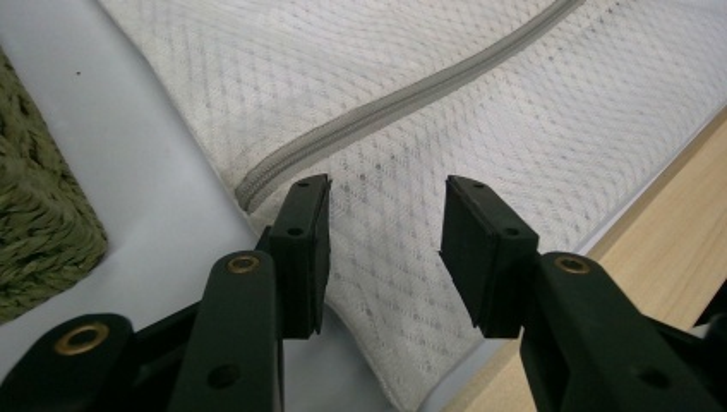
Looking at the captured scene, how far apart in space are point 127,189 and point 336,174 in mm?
70

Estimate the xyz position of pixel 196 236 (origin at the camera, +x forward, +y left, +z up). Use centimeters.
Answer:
(12.0, 5.4, -1.0)

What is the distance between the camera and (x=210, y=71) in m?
0.146

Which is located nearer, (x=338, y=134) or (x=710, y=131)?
(x=338, y=134)

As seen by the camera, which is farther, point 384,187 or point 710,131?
point 710,131

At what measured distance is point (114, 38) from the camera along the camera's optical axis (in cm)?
15.1

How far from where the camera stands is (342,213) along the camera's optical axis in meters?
0.122

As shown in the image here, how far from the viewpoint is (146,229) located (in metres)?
0.118

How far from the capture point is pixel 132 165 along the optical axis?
0.418 ft

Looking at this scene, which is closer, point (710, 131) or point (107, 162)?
point (107, 162)

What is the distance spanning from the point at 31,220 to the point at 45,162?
1.20 inches

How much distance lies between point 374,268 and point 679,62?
0.207m

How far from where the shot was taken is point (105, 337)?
5.5 cm

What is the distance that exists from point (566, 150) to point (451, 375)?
0.361ft

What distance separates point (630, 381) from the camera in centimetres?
4.7

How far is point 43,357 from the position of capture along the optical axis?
0.051 metres

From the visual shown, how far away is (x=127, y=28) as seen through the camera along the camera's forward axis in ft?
0.497

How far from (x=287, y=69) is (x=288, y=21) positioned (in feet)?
0.110

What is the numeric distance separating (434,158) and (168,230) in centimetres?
9.7

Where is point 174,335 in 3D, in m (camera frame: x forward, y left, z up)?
(0.063, 0.032, -0.022)

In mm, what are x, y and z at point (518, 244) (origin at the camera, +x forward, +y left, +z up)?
(75, -32, -8)
